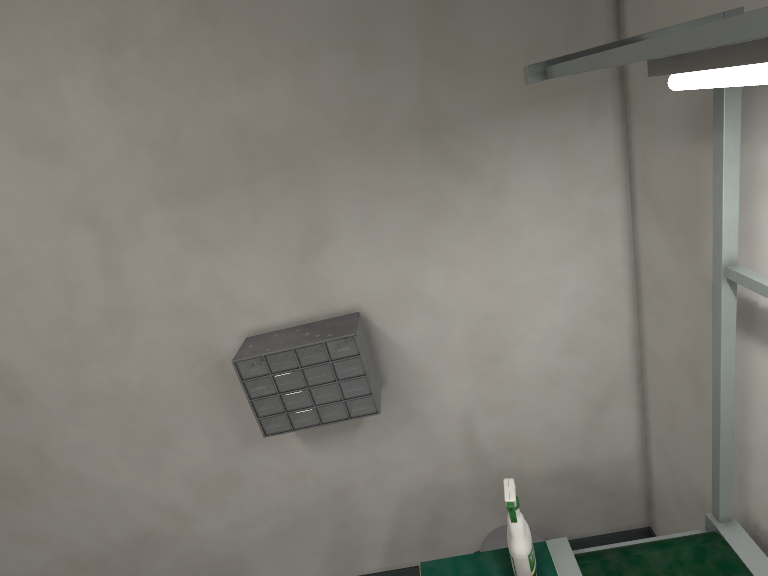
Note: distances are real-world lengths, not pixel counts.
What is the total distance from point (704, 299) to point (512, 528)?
724mm

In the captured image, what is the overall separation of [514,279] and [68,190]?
1405 mm

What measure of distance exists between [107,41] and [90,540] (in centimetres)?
191.3

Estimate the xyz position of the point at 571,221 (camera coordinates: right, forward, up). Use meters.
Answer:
(0.575, 1.406, 0.204)

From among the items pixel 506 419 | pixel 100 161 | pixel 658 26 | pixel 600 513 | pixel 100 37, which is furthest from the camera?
pixel 600 513

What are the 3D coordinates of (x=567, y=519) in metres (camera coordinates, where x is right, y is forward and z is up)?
(0.738, 1.845, -0.931)

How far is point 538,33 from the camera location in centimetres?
122.3

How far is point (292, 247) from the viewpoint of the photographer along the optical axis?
1447 millimetres

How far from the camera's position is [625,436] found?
1.69 m

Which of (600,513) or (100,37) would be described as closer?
(100,37)

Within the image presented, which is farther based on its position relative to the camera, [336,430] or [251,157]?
[336,430]

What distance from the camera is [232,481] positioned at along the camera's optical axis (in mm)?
1794

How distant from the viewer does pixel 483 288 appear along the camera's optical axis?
1.49 metres

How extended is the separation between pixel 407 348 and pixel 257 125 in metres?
0.85

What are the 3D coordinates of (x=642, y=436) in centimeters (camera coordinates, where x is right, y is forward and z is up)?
(95.4, 169.3, -54.8)

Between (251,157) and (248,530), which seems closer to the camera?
(251,157)

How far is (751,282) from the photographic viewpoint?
828mm

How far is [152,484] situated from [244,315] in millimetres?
857

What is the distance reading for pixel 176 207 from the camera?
1405 mm

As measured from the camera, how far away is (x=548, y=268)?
1461 millimetres

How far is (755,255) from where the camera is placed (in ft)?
3.00

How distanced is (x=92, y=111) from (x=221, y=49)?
420 mm

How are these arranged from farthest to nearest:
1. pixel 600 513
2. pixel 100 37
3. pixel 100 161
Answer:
pixel 600 513, pixel 100 161, pixel 100 37
